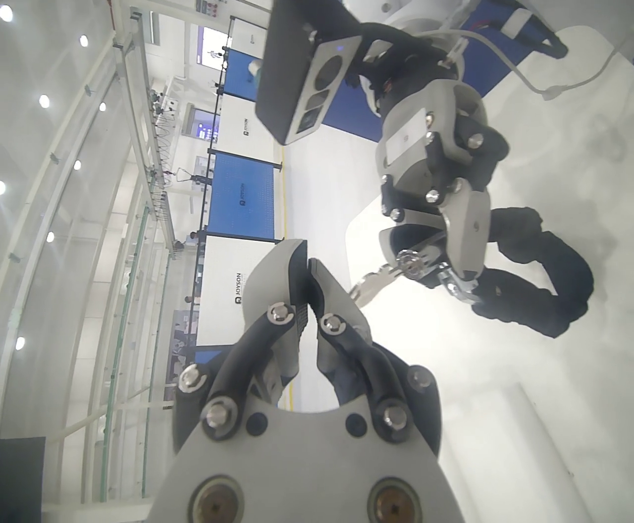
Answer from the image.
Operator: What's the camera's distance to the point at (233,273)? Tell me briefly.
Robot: Measured from the camera, the point at (233,273) is 129.7 in away.
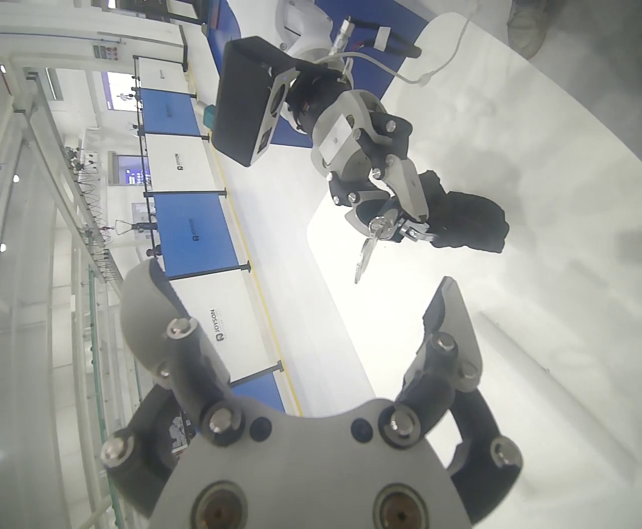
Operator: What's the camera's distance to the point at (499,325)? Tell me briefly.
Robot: Measured from the camera, the point at (499,325) is 13.4 in away.
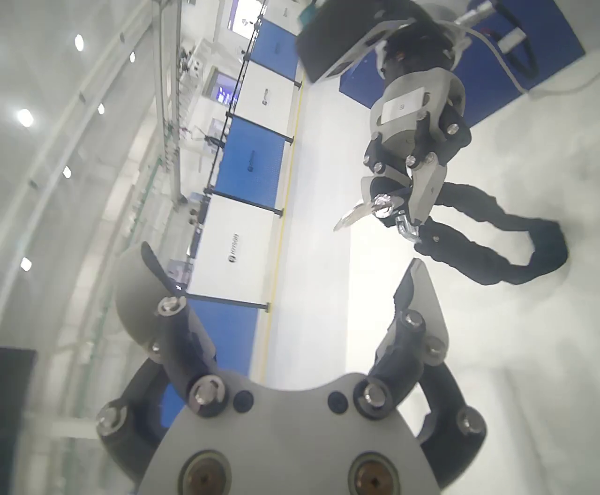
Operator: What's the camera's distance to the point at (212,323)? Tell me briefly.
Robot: Measured from the camera, the point at (212,323) is 115.7 in away.
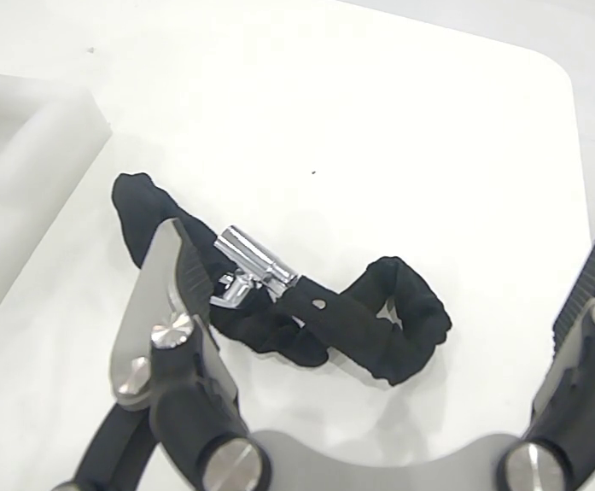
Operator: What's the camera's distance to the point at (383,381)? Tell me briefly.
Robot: Measured from the camera, the point at (383,381) is 9.8 in away.
